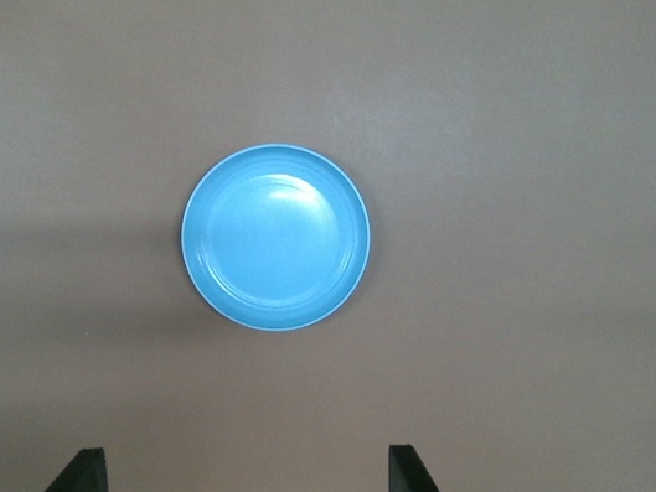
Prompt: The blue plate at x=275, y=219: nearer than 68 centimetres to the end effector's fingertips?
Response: Yes.

